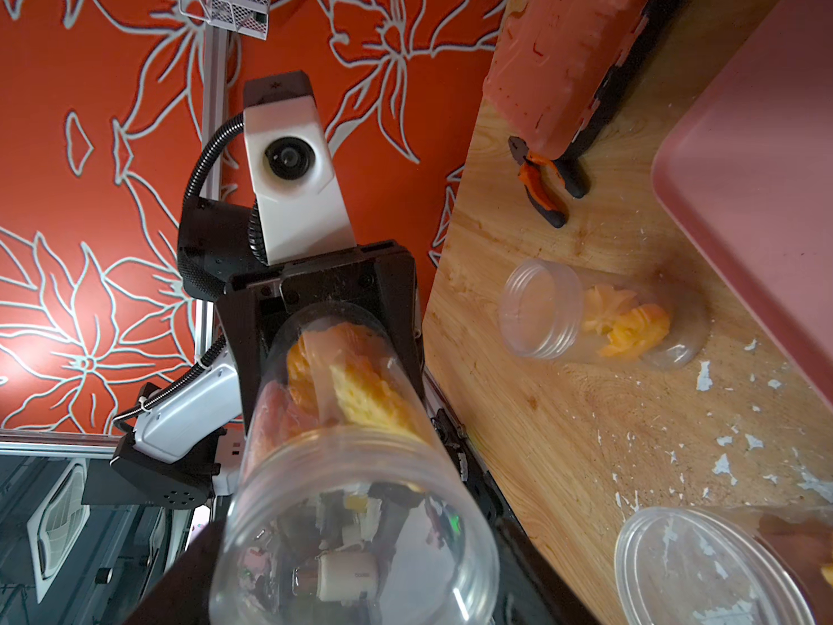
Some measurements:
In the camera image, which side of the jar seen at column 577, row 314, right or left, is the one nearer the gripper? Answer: Left.
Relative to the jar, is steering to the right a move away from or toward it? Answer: Toward.
